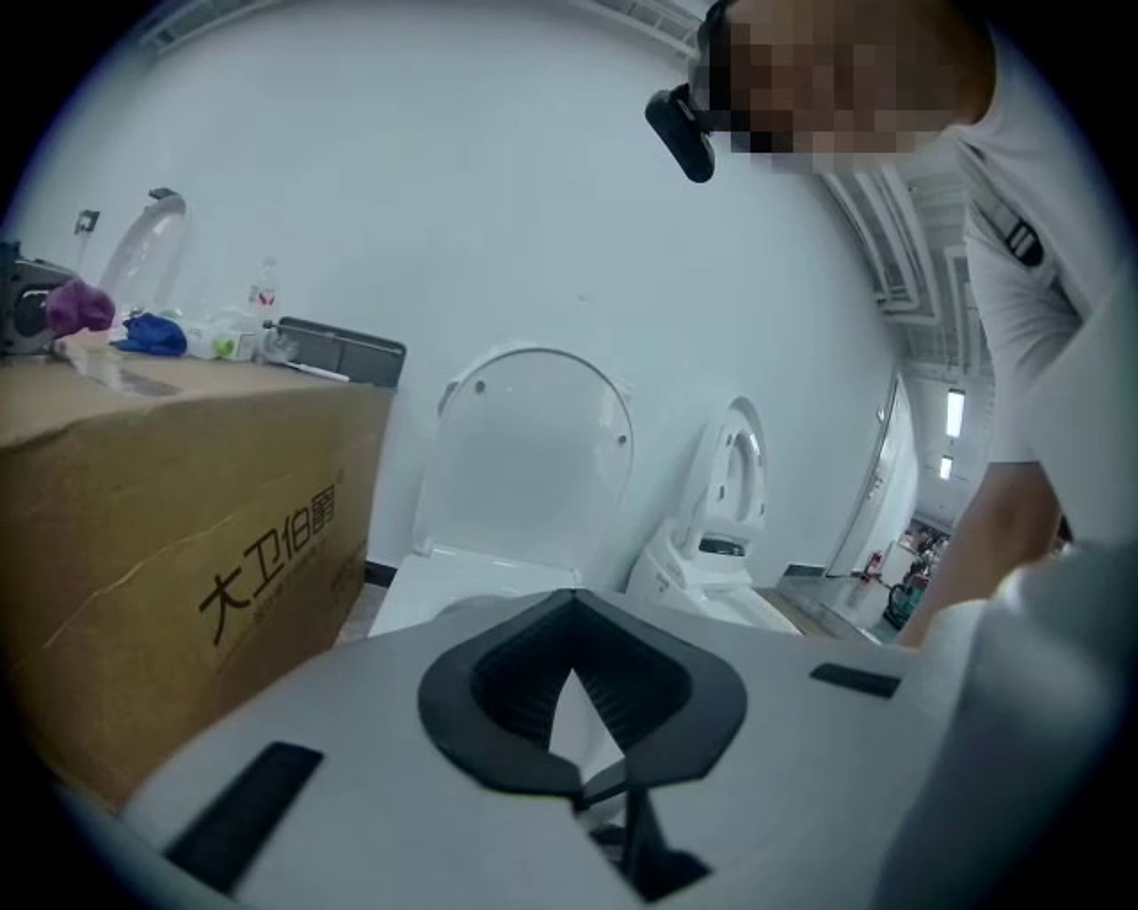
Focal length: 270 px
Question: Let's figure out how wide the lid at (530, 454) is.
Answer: 348mm

